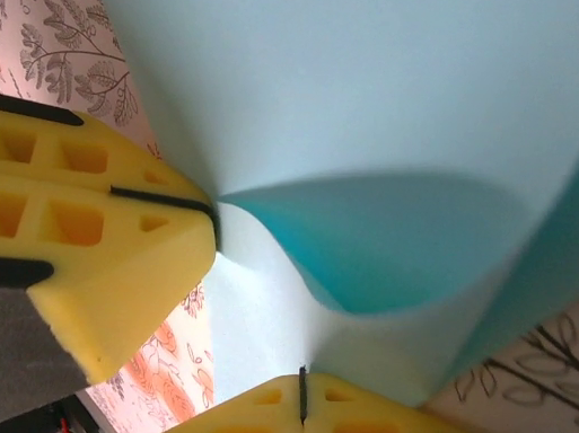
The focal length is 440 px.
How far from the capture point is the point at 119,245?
0.081m

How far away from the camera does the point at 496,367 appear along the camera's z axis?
0.060m

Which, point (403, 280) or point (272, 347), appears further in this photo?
point (272, 347)

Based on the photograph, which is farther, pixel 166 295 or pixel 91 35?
pixel 91 35

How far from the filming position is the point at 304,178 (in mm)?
75

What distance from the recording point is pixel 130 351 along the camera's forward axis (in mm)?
92

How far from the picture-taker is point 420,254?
2.45 inches

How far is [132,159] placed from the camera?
0.099 metres

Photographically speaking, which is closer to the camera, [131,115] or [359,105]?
[359,105]

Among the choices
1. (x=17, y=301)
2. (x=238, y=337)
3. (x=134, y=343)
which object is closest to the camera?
(x=17, y=301)

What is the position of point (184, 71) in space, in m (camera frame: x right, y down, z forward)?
(-0.021, -0.029, 0.089)

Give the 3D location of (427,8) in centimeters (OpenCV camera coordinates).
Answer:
(1.6, -2.4, 5.0)

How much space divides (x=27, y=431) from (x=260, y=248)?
43.0 centimetres

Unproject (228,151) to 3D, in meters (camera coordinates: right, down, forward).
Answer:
(-0.012, -0.013, 0.088)

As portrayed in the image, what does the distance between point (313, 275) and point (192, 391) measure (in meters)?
0.100

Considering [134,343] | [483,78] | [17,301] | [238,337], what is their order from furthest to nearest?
1. [238,337]
2. [134,343]
3. [17,301]
4. [483,78]

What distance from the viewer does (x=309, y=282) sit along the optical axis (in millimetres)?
83

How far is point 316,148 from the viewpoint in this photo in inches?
2.75

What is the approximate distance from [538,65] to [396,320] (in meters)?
0.041

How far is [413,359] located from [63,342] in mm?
61

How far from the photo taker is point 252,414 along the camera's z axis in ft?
0.236

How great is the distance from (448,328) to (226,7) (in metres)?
0.062
